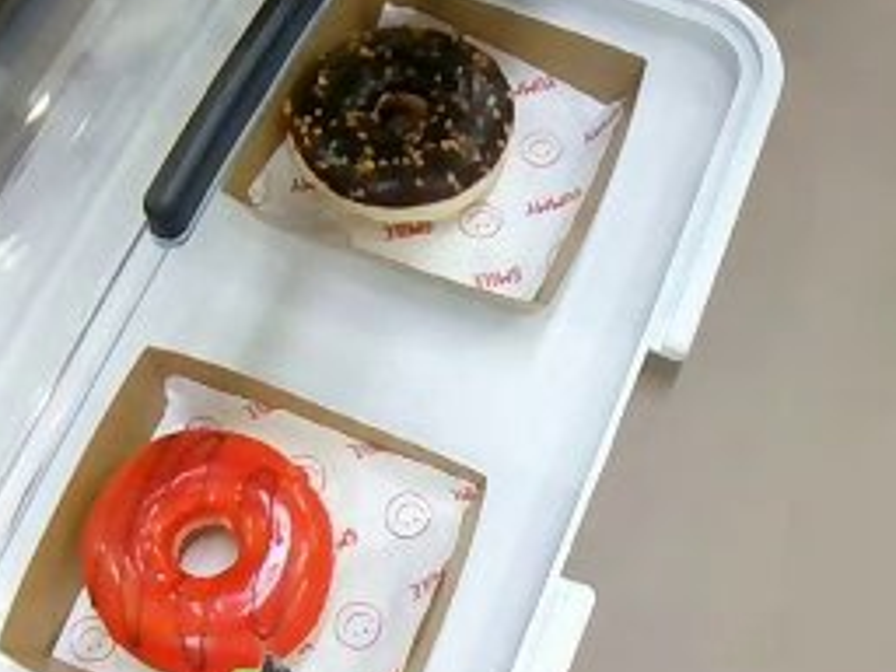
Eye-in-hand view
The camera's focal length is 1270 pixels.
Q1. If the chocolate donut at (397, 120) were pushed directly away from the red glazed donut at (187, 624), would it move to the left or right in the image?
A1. right

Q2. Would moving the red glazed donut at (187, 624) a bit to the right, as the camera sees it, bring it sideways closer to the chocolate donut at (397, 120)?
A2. yes

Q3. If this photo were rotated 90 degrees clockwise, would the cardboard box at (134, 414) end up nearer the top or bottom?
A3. top

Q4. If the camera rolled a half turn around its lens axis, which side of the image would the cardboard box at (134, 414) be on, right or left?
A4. right

